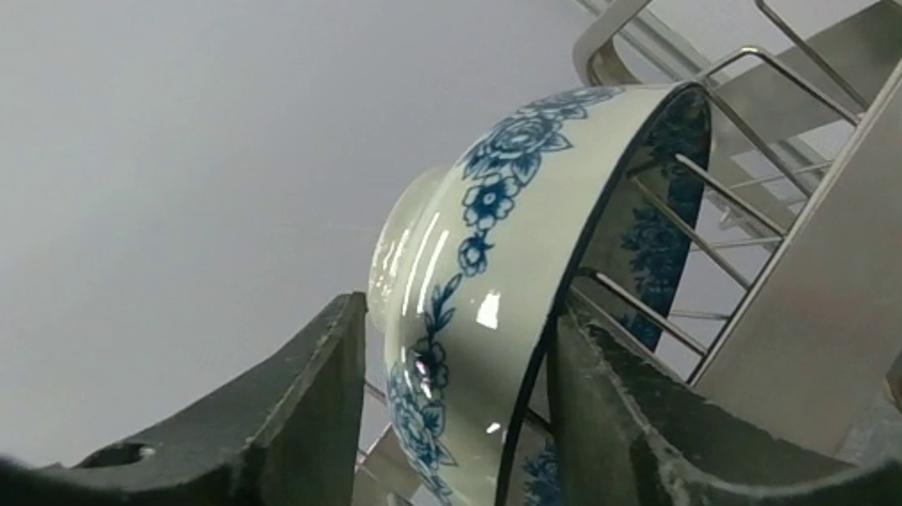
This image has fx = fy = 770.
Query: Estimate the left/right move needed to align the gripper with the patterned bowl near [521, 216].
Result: 1.2 cm to the right to line up with the patterned bowl.
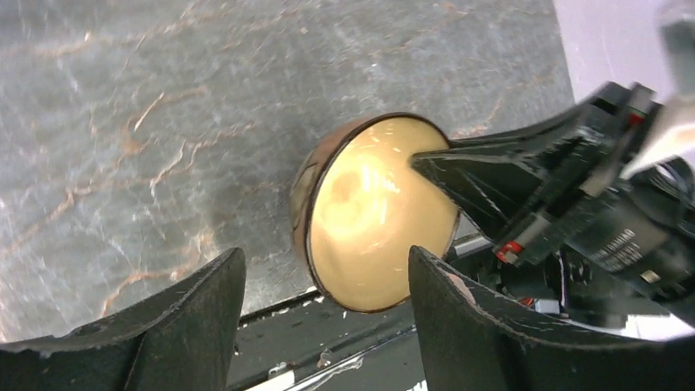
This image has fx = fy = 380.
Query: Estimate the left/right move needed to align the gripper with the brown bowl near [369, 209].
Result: 3.3 cm to the right to line up with the brown bowl.
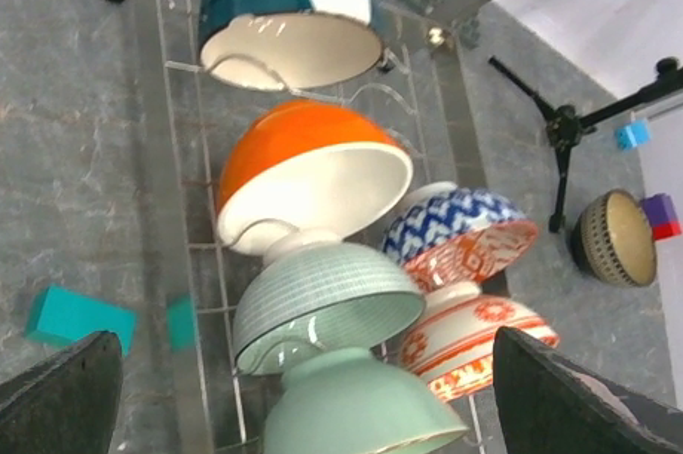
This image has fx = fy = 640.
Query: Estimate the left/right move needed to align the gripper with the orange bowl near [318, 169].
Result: 0.6 cm to the right to line up with the orange bowl near [318, 169].
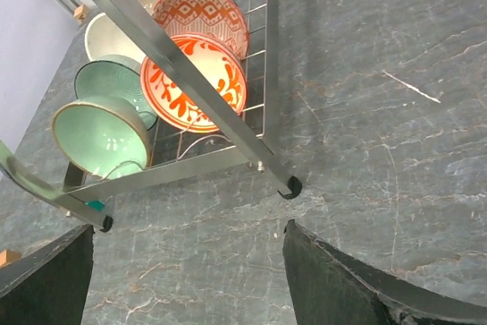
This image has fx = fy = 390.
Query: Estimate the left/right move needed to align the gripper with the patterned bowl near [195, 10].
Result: 0.5 cm to the right to line up with the patterned bowl near [195, 10].
